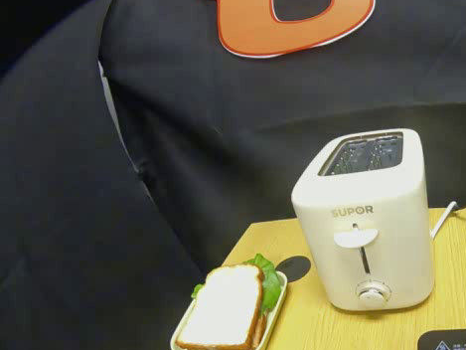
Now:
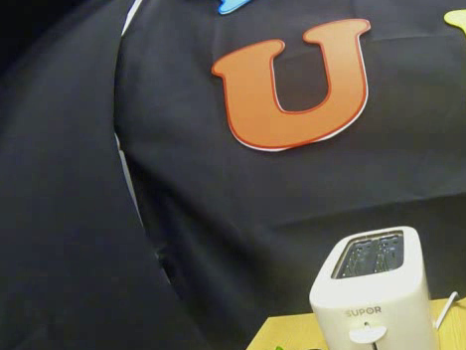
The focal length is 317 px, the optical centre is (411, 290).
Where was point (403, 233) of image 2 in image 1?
[403, 134]
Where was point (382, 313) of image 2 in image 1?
[373, 214]
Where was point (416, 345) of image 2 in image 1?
[409, 253]
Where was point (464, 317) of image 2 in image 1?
[462, 229]
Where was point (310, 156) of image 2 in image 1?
[305, 61]
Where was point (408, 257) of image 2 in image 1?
[407, 157]
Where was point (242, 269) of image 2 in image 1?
[226, 179]
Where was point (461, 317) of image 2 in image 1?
[459, 228]
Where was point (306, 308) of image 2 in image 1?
[290, 211]
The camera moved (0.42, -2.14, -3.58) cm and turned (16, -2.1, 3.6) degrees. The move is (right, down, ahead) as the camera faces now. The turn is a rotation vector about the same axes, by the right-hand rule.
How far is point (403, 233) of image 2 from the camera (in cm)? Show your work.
In image 1: (403, 134)
Lens distortion: too large to triangulate
Depth ≈ 43.2 cm
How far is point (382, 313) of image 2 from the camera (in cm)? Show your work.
In image 1: (373, 214)
Lens distortion: too large to triangulate
Depth ≈ 29.4 cm
